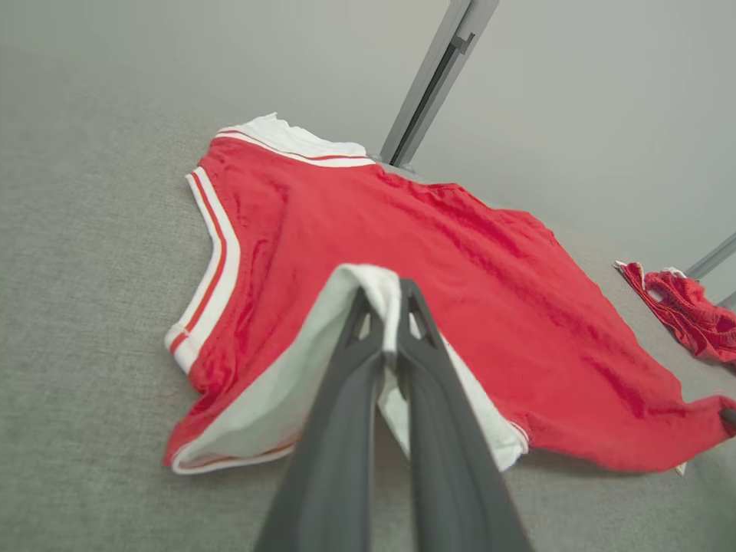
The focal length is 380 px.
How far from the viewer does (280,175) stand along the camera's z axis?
0.32 m

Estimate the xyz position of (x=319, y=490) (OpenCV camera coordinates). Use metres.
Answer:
(-0.007, 0.031, 0.056)

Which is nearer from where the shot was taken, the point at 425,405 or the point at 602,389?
the point at 425,405

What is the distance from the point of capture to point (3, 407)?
155 mm

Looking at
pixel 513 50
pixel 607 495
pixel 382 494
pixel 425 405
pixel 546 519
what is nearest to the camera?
pixel 425 405

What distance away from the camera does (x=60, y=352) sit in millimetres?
176

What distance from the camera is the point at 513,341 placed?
283 millimetres

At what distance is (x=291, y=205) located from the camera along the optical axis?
0.29 metres

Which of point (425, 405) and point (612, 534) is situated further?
point (612, 534)

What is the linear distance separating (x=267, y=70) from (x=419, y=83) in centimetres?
26.6

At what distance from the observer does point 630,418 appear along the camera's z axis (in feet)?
0.91

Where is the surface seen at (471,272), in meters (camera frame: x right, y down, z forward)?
(0.091, -0.004, 0.322)

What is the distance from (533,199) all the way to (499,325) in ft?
2.24

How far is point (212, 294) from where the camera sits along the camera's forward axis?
21.7 cm

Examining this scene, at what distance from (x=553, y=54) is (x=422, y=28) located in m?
0.25

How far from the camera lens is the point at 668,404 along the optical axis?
0.920 feet

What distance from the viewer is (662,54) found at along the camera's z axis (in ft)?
2.09

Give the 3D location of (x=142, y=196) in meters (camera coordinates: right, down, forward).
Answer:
(-0.150, -0.054, 0.259)

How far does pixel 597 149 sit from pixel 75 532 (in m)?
0.96

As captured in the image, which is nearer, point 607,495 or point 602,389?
point 607,495

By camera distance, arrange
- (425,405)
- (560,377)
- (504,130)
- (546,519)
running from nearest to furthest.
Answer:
(425,405), (546,519), (560,377), (504,130)

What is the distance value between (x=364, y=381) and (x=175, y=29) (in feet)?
2.33

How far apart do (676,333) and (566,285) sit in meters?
0.18
